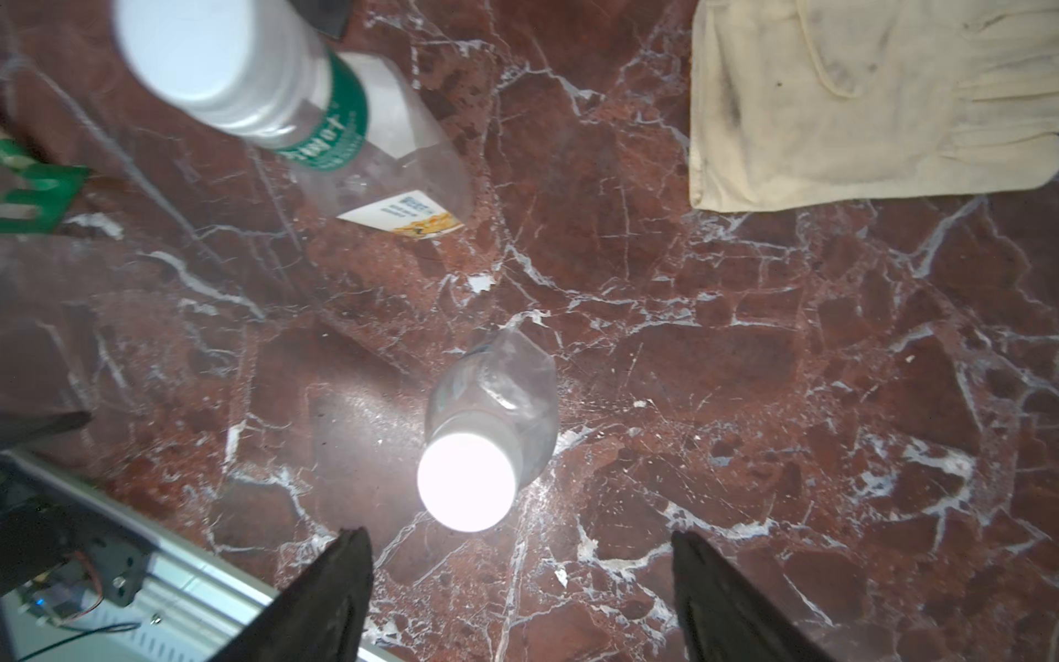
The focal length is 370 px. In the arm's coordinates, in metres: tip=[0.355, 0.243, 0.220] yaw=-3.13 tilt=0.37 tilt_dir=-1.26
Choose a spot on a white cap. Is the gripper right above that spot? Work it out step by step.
White cap: at (472, 463)
Where the gripper would land: (548, 370)
Gap right in the image ≈ -0.023 m
Gap up in the image ≈ 0.000 m
Image right, in the arm's axes = (cos(yaw), sin(yaw)) = (cos(-3.13), sin(-3.13)) = (-1.000, -0.012)
Image up, in the arm's axes = (-sin(yaw), cos(yaw)) = (0.012, -1.000)
Move = gap right × image right + gap up × image up = -0.023 × (-1.000, -0.012) + 0.000 × (0.012, -1.000) = (0.023, 0.000) m
New position = tip + move = (0.355, 0.243) + (0.023, 0.000) = (0.378, 0.243) m
Length of the move = √(0.023² + 0.000²) = 0.023 m
Lined up (within 0.02 m)? 0.023 ≥ 0.02, so no
